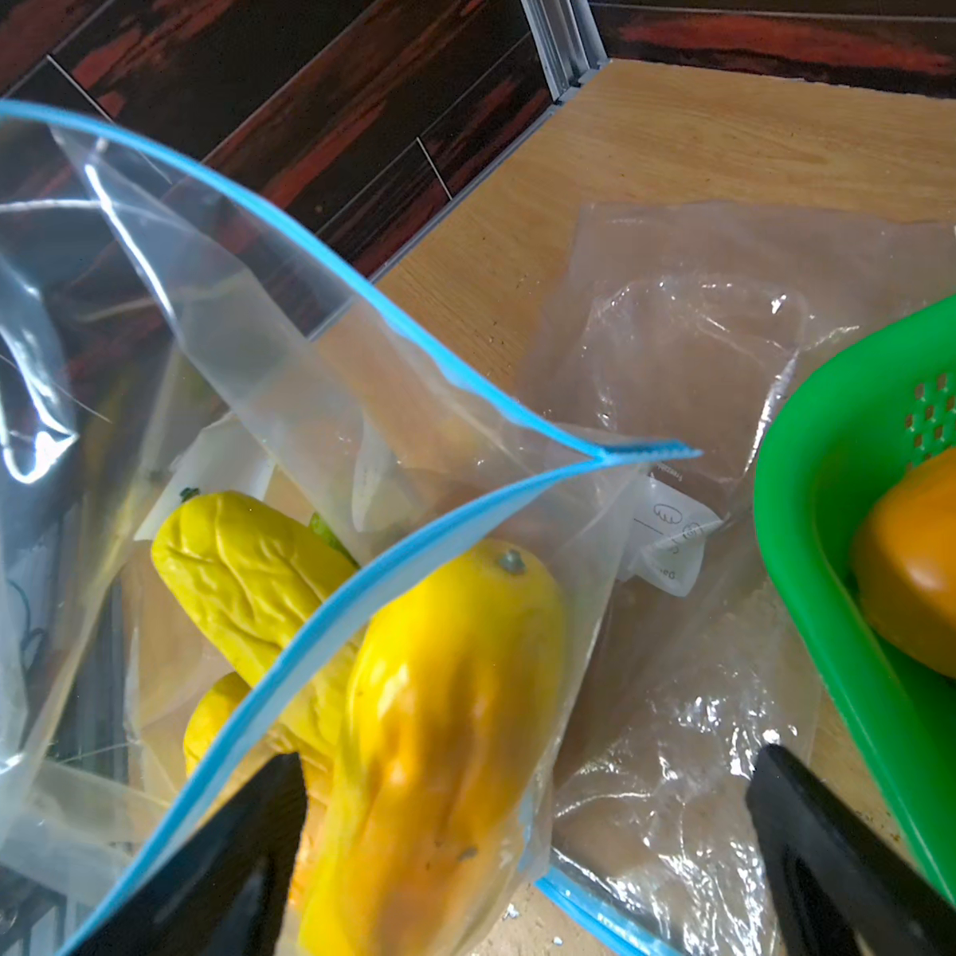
What's the left-right and up-down distance between where the gripper is pointing and the green basket @ column 816, row 495? Answer in inches. 3.9 right and 0.1 up
How deep is the green basket @ column 816, row 495 relative to the fingertips, in the gripper's pointing direction? Answer in inches. Leave out the unit. 3.8
